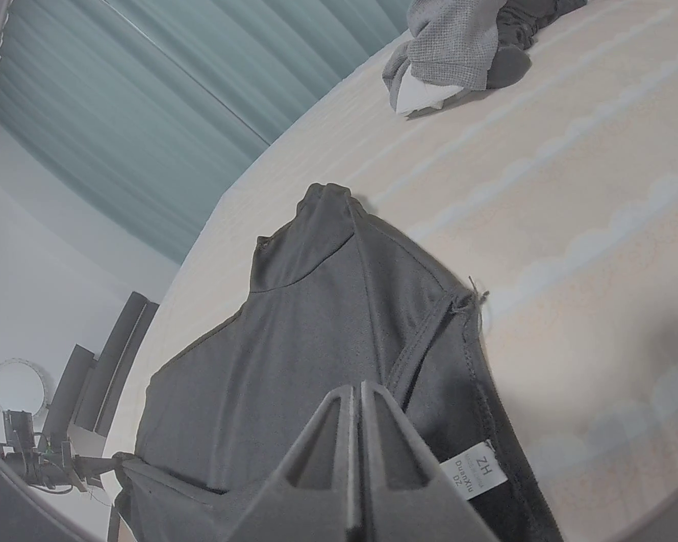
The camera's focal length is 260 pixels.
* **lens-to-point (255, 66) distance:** 119 centimetres
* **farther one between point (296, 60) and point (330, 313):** Point (296, 60)
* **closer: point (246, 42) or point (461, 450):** Point (461, 450)
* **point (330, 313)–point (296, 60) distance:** 153 centimetres
